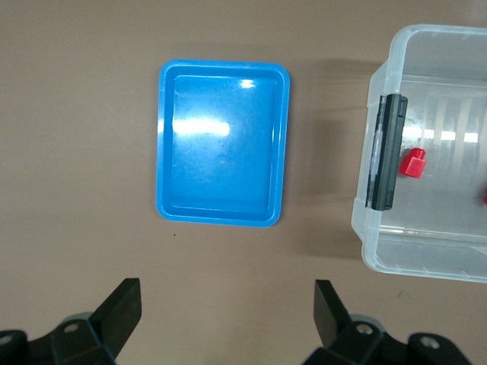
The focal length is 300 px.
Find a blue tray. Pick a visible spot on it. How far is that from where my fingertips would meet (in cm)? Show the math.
Where the fingertips would meet: pixel (227, 297), depth ≈ 16.4 cm
Blue tray: pixel (223, 220), depth ≈ 62.6 cm
Ahead = object depth - fingertip depth = 62.6 - 16.4 = 46.2 cm
Right of the fingertips ≈ -3.7 cm
Down from the fingertips ≈ 1.1 cm
Distance = √(ahead² + right² + down²) = √(46.2² + (-3.7)² + 1.1²) = 46.4 cm
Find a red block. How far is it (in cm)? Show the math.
Location: (414, 163)
Edges: (409, 176), (418, 147)
Apparent size = √((418 - 409)² + (176 - 147)²) = 30 px
Real size ≈ 6.0 cm
Distance from the camera = focal length × real size / apparent size = 300 × 6.0 / 30 = 60.0 cm
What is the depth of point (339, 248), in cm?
64.6
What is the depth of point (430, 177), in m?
0.616
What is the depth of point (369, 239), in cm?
47.2
